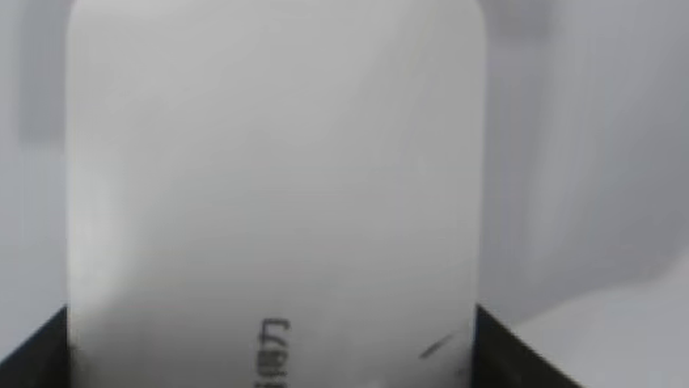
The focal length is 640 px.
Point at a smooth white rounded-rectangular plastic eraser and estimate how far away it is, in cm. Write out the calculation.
Location: (275, 224)
Edge pixels: (68, 238), (478, 238)
Size in pixels = 478 - 68 = 410 px
Physical size ≈ 6.3 cm
Depth = focal length · physical size / size in pixels = 640 · 6.3 / 410 = 9.8 cm
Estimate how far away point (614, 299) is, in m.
0.132
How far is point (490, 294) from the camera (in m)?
0.132
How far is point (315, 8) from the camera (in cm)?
9.5
